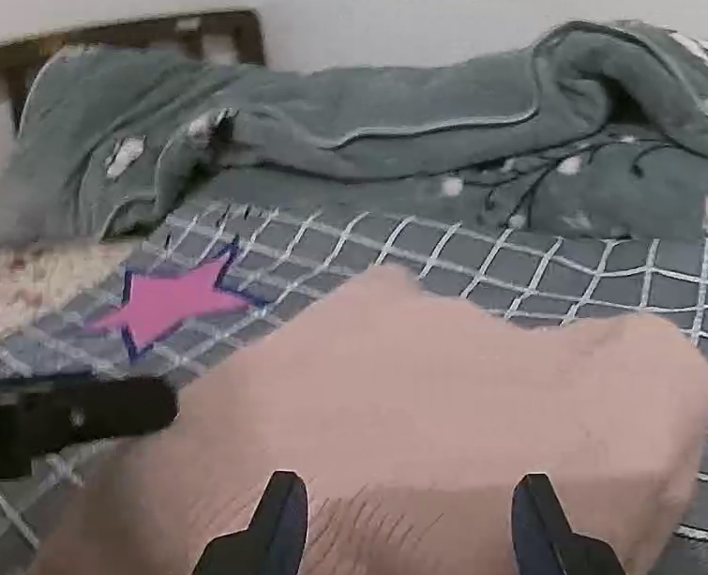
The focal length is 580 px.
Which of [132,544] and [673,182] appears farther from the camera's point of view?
[673,182]

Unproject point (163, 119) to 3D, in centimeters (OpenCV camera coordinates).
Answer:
(-28.4, -25.1, 80.4)

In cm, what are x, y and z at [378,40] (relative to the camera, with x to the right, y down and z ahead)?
(3.8, -47.3, 103.9)

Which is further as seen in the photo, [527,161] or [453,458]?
[527,161]

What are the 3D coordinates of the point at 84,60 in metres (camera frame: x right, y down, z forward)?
(-0.442, -0.375, 0.821)

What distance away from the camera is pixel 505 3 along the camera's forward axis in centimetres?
84.6

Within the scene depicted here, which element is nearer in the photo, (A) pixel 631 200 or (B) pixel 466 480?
(B) pixel 466 480

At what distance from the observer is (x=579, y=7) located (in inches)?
30.26

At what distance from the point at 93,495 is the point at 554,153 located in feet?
1.45

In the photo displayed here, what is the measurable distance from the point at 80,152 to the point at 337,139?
0.42m

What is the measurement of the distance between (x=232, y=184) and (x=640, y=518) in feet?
1.90

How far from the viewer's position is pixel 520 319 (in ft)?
1.23

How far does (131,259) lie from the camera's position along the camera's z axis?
564mm

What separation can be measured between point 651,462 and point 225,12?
4.111ft

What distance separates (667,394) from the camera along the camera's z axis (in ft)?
0.60

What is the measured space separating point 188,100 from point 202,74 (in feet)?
0.26

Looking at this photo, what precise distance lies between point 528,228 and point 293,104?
0.34 metres

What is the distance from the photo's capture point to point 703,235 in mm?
379

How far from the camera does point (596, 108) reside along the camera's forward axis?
0.46 meters

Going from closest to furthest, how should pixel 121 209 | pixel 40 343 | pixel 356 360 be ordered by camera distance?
1. pixel 356 360
2. pixel 40 343
3. pixel 121 209

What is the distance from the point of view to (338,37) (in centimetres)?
109.5

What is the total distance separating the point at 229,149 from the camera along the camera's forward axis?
64.8cm

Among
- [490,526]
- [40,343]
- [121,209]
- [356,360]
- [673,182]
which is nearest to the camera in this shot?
[490,526]
